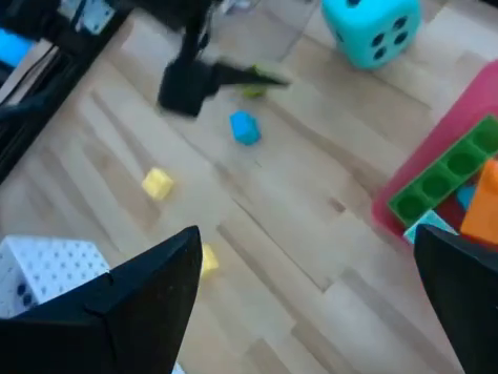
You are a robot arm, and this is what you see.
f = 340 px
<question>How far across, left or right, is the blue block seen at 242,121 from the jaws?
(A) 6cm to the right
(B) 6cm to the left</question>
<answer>(B) 6cm to the left</answer>
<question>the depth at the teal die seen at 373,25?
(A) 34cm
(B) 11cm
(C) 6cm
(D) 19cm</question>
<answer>(A) 34cm</answer>
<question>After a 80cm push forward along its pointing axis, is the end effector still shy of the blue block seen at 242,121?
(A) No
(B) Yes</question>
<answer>(A) No</answer>
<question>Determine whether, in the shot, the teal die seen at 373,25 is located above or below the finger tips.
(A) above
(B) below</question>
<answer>(A) above</answer>
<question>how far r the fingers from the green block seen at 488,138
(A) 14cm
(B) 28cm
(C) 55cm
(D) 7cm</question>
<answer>(B) 28cm</answer>
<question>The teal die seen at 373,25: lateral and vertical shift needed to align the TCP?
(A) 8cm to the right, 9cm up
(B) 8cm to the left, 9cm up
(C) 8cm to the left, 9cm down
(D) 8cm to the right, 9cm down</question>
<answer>(A) 8cm to the right, 9cm up</answer>
